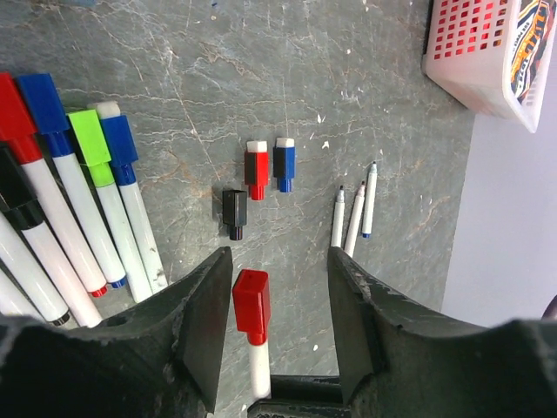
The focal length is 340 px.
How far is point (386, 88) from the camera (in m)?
0.376
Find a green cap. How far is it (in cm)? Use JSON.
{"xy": [83, 121], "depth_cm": 14.7}
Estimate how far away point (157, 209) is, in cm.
19.3
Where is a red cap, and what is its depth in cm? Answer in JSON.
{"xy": [250, 291], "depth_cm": 12.9}
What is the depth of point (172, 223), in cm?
20.2
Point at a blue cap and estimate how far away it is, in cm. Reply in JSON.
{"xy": [37, 87], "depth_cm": 13.3}
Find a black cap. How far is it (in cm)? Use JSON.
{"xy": [20, 206], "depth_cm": 13.6}
